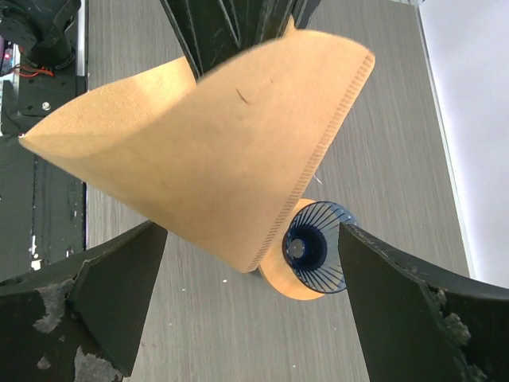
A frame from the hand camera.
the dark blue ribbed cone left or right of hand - Right.
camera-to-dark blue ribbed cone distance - 389 mm.
